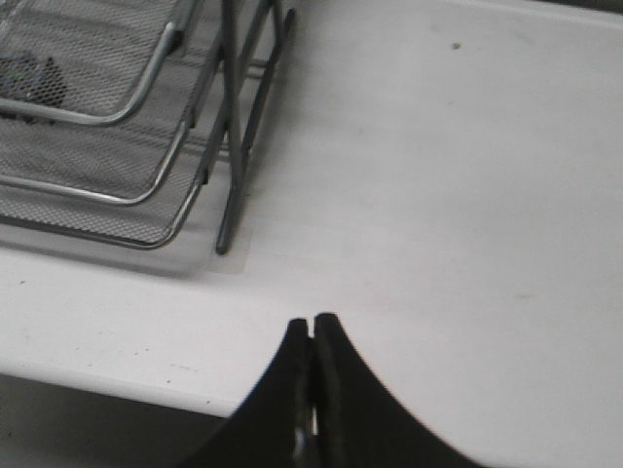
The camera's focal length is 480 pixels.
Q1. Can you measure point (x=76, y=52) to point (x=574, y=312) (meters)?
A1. 0.39

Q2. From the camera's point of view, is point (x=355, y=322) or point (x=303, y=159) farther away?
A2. point (x=303, y=159)

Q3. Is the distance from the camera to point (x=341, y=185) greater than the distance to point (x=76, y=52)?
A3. yes

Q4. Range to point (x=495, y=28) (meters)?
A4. 0.53

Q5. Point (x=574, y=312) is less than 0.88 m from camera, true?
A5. yes

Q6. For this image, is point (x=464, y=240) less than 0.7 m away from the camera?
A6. yes

